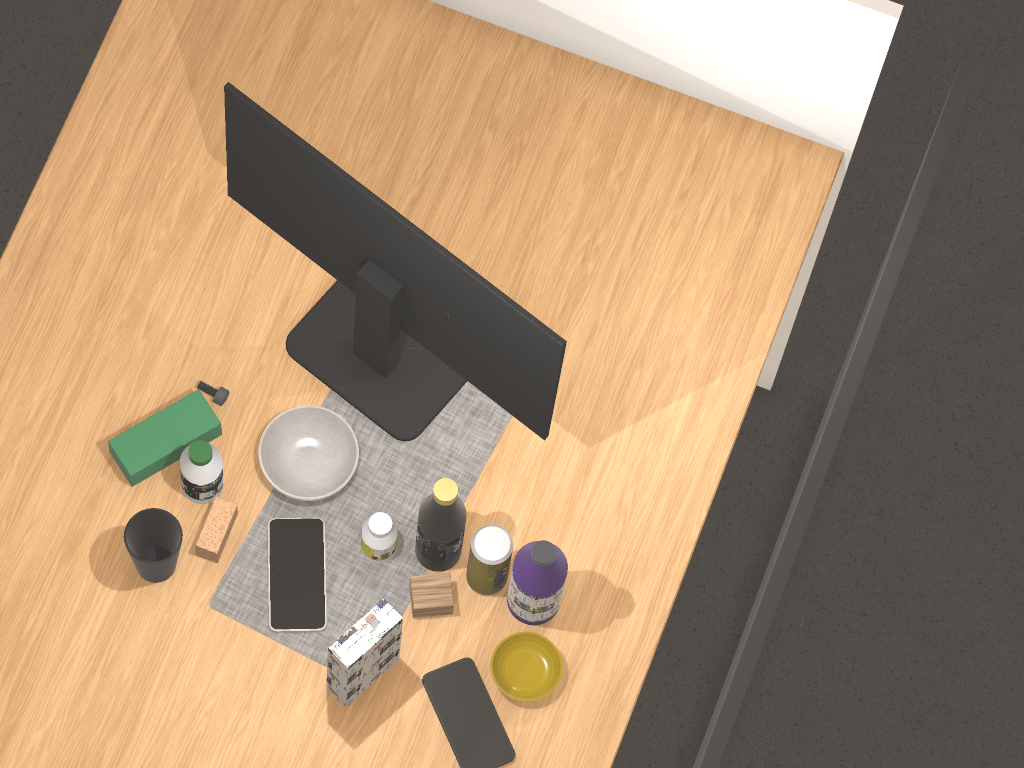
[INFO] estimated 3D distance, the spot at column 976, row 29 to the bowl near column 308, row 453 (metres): 1.77
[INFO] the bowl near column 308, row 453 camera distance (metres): 4.75
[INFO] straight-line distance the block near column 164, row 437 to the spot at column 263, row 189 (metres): 0.35
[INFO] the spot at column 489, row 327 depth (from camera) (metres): 4.46
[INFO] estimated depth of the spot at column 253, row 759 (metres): 4.60
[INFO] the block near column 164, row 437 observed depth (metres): 4.70
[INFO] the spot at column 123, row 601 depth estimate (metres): 4.67
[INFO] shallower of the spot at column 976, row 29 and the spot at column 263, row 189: spot at column 263, row 189
